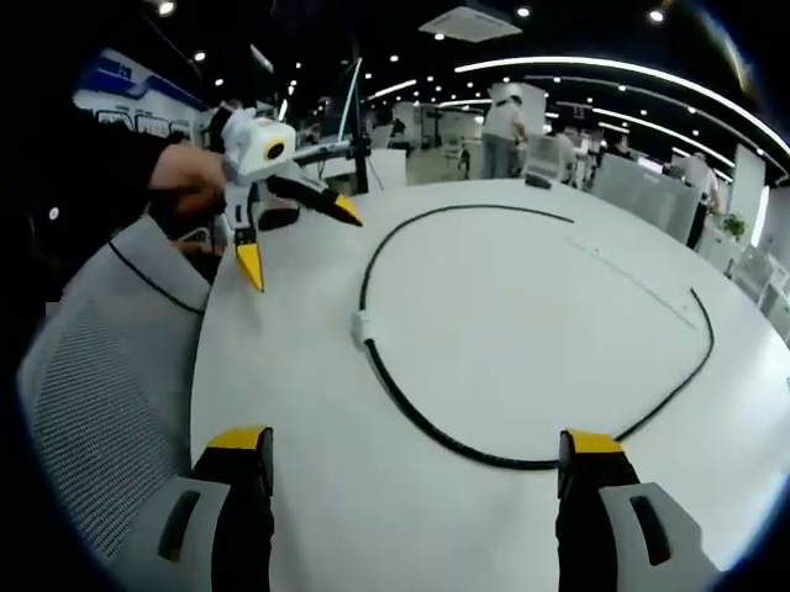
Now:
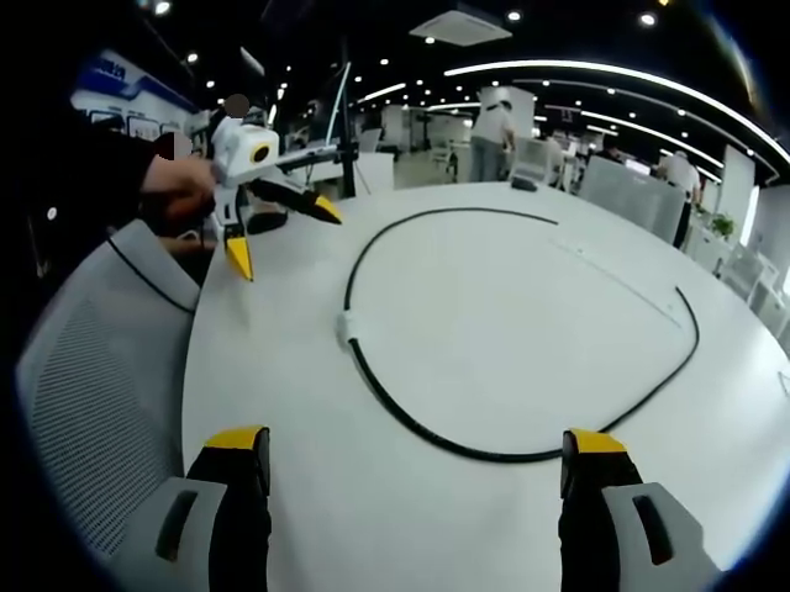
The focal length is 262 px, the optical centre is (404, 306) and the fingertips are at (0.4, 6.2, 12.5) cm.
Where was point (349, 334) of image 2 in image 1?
[365, 335]
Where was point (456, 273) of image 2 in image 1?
[472, 270]
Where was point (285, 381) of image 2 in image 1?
[297, 382]
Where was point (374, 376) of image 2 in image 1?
[390, 378]
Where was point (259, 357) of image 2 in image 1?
[270, 358]
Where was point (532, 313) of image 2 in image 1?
[549, 313]
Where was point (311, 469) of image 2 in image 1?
[320, 472]
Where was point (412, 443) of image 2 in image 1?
[425, 446]
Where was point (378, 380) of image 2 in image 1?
[394, 382]
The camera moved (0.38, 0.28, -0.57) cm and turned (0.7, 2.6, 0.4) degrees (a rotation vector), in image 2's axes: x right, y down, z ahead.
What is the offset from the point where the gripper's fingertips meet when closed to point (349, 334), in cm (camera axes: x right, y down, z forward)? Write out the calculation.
Match in image 1: (365, 335)
Lens distortion: small
With the camera's turn undone = (365, 335) rotated by (-0.7, -2.6, -0.4) degrees = (353, 339)
Shift in y = 339 - 334 = 5 px, too small to triangulate
Depth by eye: about 23.6 cm
Right of the camera: about -5.0 cm
Down from the camera: about 2.7 cm
Offset = (right, down, depth) - fingertips = (-5.0, 2.7, 23.6) - (0.4, 6.2, 12.5) = (-5.4, -3.5, 11.1) cm
Would the fingertips close on that exact spot? no
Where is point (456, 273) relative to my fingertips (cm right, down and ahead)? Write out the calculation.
Match in image 1: (472, 270)
Lens distortion: small
With the camera's turn undone = (472, 270) rotated by (-0.7, -2.6, -0.4) degrees = (459, 273)
Shift in x = 459 - 456 = 3 px, too small to triangulate
Depth by eye: about 32.6 cm
Right of the camera: about 6.6 cm
Down from the camera: about -4.2 cm
Offset = (right, down, depth) - fingertips = (6.6, -4.2, 32.6) - (0.4, 6.2, 12.5) = (6.2, -10.4, 20.1) cm
Would the fingertips close on that exact spot? no
